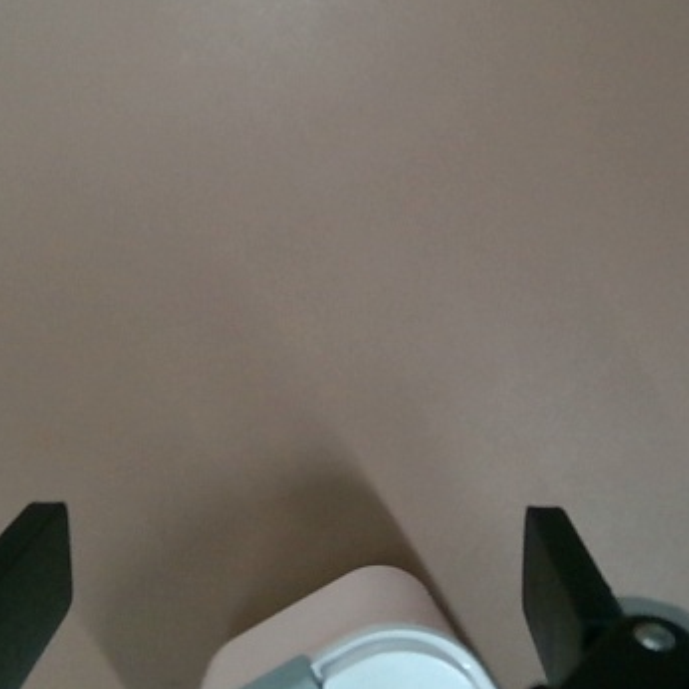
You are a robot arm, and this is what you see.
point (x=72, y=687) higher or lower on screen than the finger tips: Lower
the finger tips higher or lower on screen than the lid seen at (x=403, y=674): Higher
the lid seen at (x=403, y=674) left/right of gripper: Right
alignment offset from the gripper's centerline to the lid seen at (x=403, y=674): 4.5 cm to the right, 21.4 cm down
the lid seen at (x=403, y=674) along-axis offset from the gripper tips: 27.9 cm
